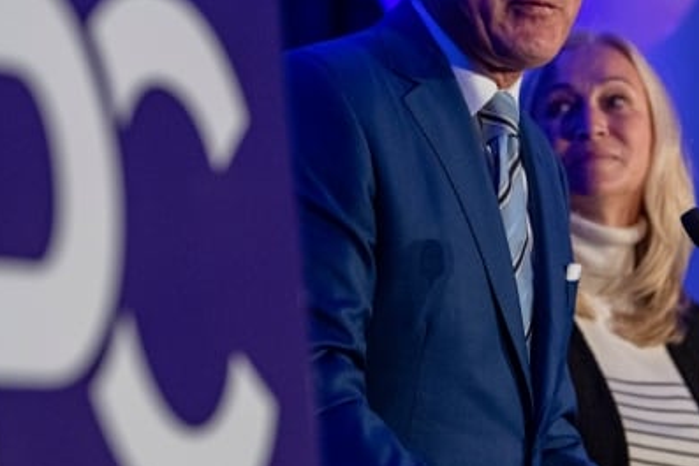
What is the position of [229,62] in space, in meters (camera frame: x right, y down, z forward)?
(-0.06, -0.08, 1.09)

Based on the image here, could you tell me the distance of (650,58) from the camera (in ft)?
16.1

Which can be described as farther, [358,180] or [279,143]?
[358,180]

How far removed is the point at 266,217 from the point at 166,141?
0.09 meters

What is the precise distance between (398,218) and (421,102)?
15 centimetres

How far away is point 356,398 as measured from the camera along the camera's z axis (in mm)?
2042

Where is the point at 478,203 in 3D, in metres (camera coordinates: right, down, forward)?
(0.13, -0.03, 2.24)

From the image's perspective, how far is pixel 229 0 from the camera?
1.09 metres

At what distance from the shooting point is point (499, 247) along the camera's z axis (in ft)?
7.37

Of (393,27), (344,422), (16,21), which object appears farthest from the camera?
(393,27)

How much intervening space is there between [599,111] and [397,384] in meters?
1.27

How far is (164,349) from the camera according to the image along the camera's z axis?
1.02 meters

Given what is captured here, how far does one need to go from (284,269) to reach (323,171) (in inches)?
42.6

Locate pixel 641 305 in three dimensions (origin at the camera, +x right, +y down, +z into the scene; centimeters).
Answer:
(44, 11, 343)

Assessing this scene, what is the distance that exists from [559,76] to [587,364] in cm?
43

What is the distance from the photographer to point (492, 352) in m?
2.21

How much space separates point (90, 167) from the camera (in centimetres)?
98

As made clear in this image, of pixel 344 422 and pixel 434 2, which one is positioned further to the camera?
pixel 434 2

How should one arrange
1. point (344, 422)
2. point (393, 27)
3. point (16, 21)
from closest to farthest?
1. point (16, 21)
2. point (344, 422)
3. point (393, 27)

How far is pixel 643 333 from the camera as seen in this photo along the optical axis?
341 centimetres

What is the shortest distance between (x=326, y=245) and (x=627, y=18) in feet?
5.10

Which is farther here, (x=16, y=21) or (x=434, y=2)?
(x=434, y=2)

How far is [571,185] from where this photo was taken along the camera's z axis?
3.38 m
